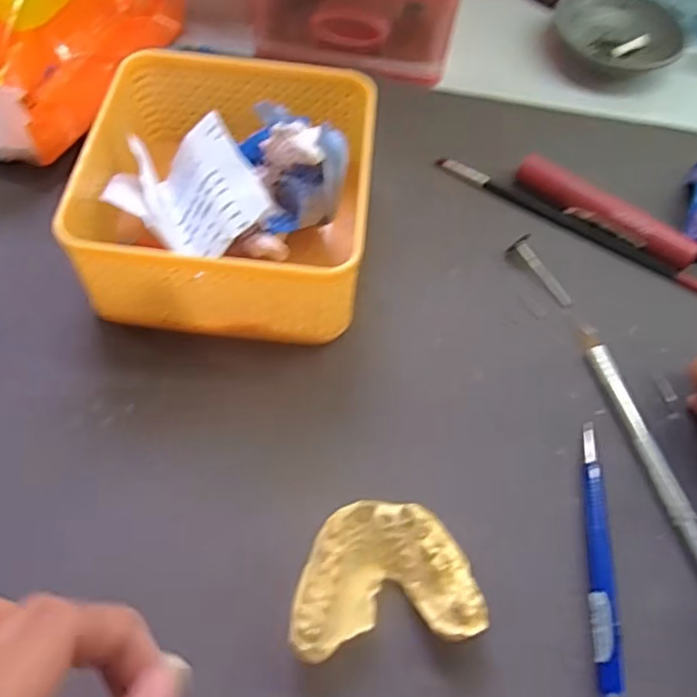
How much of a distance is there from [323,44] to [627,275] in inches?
9.44

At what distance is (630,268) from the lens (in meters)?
0.342

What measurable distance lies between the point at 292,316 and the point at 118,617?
0.480 ft

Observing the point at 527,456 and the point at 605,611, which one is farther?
the point at 527,456

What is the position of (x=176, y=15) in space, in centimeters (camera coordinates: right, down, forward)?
(-11.6, -22.5, 40.3)

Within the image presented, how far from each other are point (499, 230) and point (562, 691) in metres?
0.225

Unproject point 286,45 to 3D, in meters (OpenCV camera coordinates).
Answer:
(-0.042, -0.207, 0.410)

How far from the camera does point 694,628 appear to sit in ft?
0.847

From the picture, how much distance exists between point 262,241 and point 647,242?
0.697 feet

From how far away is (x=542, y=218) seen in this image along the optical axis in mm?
354

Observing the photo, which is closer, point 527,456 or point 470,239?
point 527,456

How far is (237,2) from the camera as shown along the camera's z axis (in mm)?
419

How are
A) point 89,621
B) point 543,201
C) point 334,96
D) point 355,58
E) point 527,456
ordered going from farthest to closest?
point 355,58 > point 543,201 > point 334,96 > point 527,456 > point 89,621

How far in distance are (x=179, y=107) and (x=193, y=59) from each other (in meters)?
0.034

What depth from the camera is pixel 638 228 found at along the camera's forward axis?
1.119ft

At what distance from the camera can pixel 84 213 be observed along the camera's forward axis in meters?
0.272

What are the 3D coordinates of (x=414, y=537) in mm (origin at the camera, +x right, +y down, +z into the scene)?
(26, 75, 247)

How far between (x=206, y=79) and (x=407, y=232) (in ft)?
0.447

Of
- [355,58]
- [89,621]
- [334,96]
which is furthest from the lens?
[355,58]

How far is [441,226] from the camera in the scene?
0.346 m

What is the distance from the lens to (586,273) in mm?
338

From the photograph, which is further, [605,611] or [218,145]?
[218,145]

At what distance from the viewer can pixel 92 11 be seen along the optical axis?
358 mm
